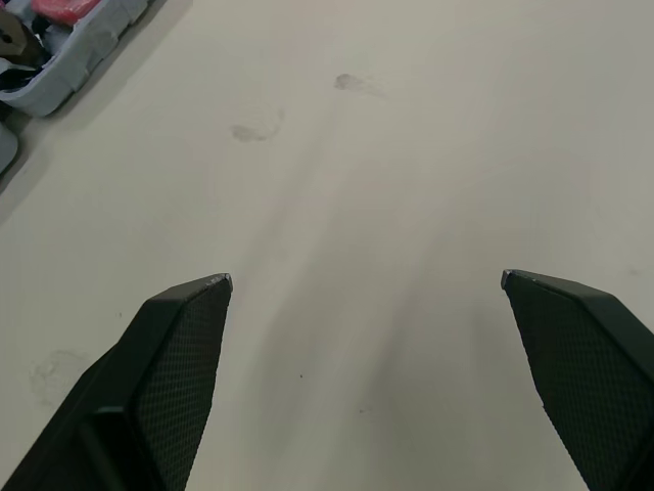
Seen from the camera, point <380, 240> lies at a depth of 148mm.
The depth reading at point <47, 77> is 206mm.
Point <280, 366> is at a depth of 138mm.
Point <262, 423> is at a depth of 129mm.
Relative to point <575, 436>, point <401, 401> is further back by 51mm.
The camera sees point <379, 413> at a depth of 124mm.
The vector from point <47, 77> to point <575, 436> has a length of 262mm.
